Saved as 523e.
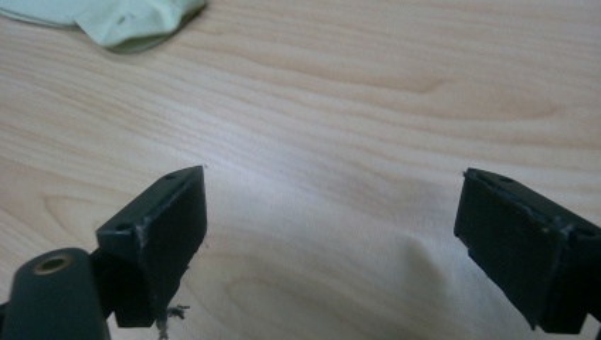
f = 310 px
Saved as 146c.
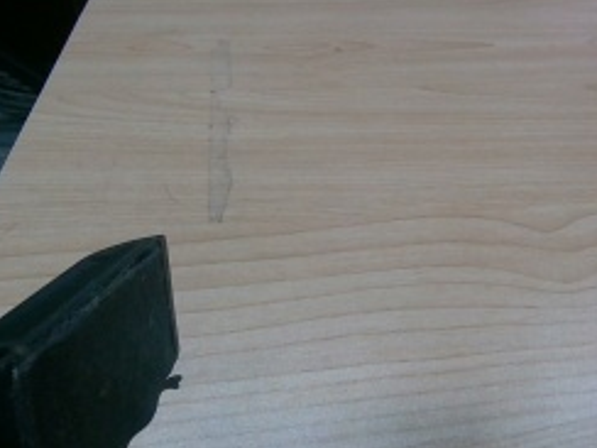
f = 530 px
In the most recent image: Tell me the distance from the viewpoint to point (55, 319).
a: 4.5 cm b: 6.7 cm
b
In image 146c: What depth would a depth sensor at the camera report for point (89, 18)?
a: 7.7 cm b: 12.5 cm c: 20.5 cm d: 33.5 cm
d
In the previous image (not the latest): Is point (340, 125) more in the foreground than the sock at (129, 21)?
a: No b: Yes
b
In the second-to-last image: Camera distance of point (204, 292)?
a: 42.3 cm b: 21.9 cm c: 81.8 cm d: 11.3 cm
d
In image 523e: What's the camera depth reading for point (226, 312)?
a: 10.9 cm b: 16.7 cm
a
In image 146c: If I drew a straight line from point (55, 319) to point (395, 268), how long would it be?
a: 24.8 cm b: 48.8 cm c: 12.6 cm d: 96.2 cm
c
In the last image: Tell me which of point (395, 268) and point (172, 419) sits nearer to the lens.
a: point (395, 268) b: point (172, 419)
b
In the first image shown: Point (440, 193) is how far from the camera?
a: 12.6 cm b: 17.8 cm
a
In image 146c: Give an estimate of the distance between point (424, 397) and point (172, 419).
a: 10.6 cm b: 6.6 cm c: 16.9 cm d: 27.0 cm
b
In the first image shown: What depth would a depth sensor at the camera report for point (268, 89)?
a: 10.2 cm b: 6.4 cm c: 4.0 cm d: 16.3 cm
d
